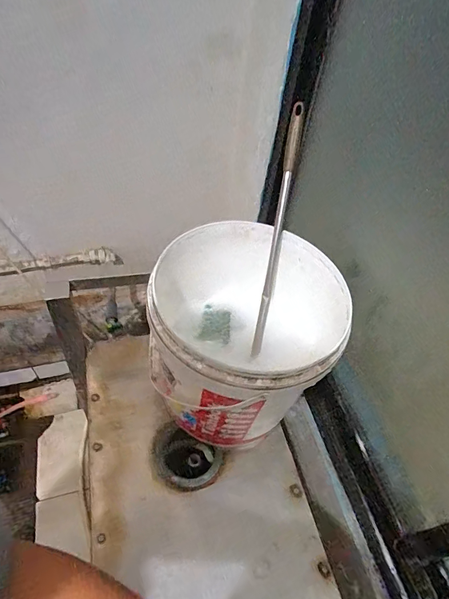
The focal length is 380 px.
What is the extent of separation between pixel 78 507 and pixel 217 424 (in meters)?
0.896

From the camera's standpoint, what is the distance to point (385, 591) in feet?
1.984

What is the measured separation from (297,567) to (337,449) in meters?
0.212

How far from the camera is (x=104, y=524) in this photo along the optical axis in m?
0.611

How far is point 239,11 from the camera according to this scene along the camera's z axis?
77.8cm

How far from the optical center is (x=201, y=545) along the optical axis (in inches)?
24.28

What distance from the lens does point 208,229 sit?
644 mm

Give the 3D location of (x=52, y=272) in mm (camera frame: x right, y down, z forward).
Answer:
(-502, -77, 1096)

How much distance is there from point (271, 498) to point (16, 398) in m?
1.196

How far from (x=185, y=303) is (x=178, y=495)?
354mm

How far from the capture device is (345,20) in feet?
1.910

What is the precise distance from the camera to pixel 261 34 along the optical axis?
879 mm

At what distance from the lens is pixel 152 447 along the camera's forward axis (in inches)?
27.08

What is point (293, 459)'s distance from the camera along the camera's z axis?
2.317ft

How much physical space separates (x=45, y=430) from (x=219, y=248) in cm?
112.8

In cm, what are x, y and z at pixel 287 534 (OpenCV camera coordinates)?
(10.5, 39.1, 62.7)

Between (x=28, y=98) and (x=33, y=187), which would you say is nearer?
(x=28, y=98)

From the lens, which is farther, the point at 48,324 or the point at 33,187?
the point at 48,324

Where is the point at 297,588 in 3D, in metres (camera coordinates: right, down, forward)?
(0.114, 0.451, 0.588)

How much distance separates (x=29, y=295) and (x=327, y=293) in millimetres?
895

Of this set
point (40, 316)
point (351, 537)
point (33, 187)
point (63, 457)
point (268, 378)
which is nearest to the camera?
point (268, 378)

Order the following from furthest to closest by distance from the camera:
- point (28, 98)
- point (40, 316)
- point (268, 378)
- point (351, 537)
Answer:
point (40, 316)
point (351, 537)
point (28, 98)
point (268, 378)

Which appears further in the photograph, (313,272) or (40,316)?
(40,316)
